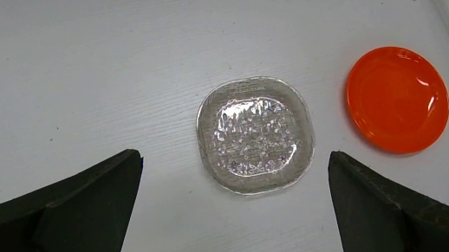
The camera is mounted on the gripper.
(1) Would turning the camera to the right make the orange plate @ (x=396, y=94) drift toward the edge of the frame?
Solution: No
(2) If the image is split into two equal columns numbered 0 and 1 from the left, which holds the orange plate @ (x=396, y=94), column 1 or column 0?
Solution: Column 1
